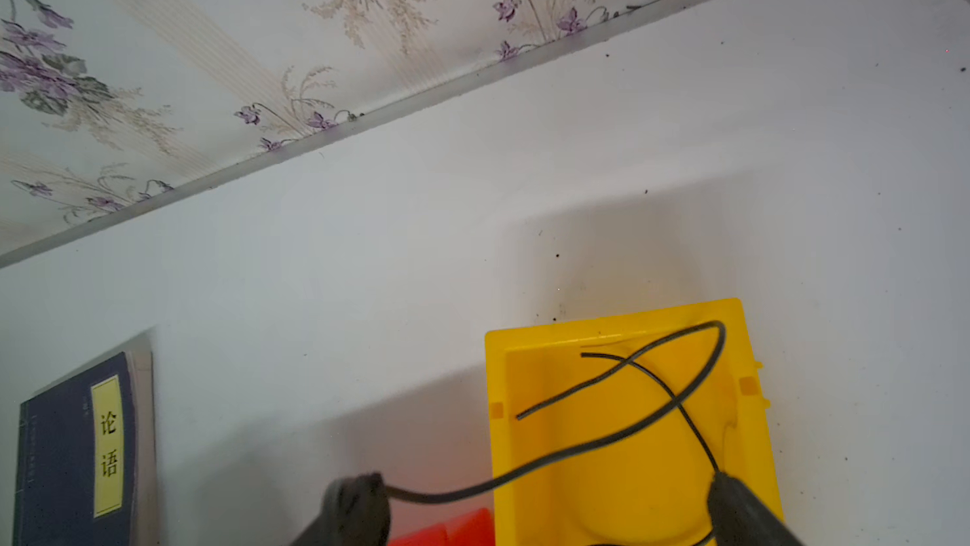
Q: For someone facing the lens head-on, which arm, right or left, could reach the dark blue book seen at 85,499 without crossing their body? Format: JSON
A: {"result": "right"}
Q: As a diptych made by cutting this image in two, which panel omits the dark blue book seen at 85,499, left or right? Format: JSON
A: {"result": "right"}
